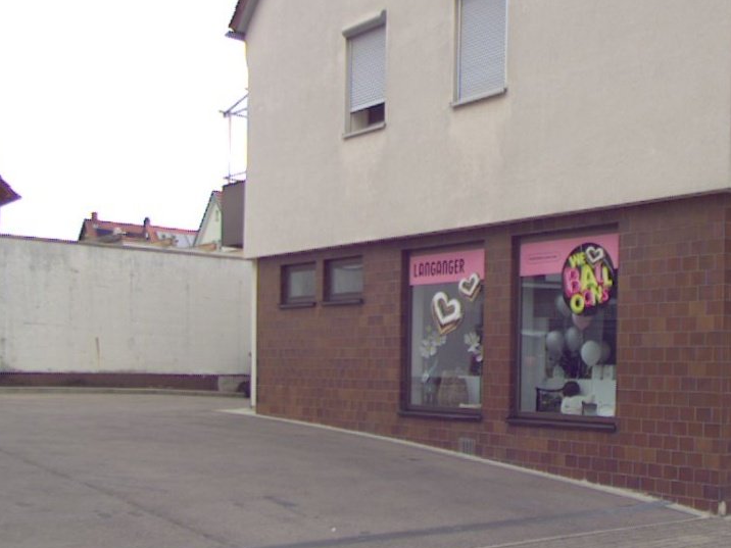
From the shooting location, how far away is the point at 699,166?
32.7 ft

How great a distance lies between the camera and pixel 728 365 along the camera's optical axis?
9739 mm

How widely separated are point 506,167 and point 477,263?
4.42 feet

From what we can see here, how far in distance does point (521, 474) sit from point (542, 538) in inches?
121

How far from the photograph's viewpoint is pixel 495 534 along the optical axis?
8087 mm

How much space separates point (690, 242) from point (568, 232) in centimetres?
181

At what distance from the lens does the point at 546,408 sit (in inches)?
466

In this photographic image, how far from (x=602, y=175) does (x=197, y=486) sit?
5.30 metres

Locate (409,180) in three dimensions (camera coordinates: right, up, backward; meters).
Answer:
(0.62, 1.20, -13.79)

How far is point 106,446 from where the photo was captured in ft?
39.2

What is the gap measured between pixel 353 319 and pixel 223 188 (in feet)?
16.8

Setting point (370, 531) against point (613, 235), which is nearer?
point (370, 531)

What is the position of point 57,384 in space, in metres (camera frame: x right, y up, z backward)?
(-6.38, -2.24, -21.61)

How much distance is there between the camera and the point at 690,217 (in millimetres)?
10204

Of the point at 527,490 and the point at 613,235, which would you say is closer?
the point at 527,490

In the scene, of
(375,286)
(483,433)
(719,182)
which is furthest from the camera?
(375,286)

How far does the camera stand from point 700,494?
9824mm

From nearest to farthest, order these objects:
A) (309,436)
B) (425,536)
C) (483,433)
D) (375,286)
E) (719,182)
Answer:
(425,536)
(719,182)
(483,433)
(309,436)
(375,286)

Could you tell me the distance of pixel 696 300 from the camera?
397 inches

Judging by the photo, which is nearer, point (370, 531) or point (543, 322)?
point (370, 531)

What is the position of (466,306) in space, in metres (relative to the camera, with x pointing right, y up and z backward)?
(1.55, -0.49, -15.39)

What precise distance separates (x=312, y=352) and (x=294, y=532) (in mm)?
7972

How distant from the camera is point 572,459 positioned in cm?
1127
